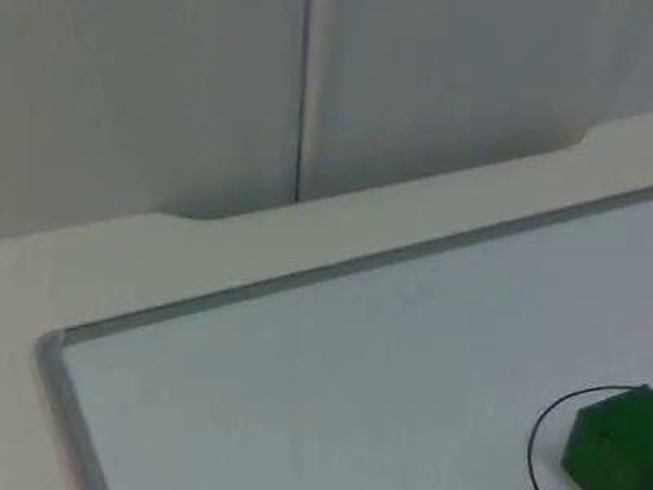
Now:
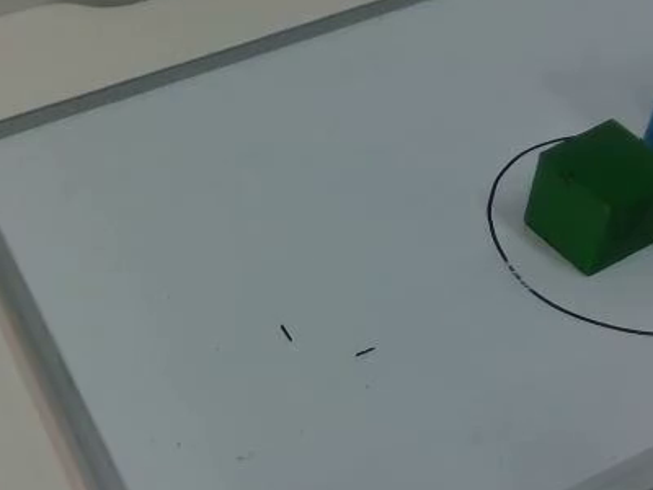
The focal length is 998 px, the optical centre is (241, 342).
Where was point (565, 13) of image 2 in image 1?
[612, 266]
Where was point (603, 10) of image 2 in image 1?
[647, 266]
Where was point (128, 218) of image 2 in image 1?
[202, 423]
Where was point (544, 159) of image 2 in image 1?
[582, 415]
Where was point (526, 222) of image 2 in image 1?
[563, 467]
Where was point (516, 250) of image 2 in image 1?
out of view
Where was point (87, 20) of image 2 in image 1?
[181, 232]
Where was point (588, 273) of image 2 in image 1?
out of view
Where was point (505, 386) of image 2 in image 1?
out of view
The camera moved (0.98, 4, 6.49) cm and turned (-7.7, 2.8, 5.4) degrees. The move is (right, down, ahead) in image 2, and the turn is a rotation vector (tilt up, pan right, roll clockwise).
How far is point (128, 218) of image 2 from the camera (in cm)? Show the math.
In image 1: (202, 423)
Lens distortion: small
Without the rotation = (202, 423) rotated by (7.7, -2.8, -5.4) degrees = (155, 294)
Parallax in y = 294 - 218 = 76 px
Pixels from centre = 294 - 342 = -48 px
Depth = (focal length * move down - pixels from centre * move ahead) / parallax = (998 * 4 - (-48) * 6.49) / 76 = (3992 - (-311.52)) / 76 = 4303.52 / 76 = 56.6 cm
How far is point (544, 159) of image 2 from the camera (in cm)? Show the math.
In image 1: (582, 415)
Lens distortion: small
Without the rotation = (582, 415) rotated by (7.7, -2.8, -5.4) degrees = (528, 251)
Parallax in y = 251 - 159 = 92 px
Pixels from centre = 251 - 342 = -91 px
Depth = (focal length * move down - pixels from centre * move ahead) / parallax = (998 * 4 - (-91) * 6.49) / 92 = (3992 - (-590.59)) / 92 = 4582.59 / 92 = 49.8 cm
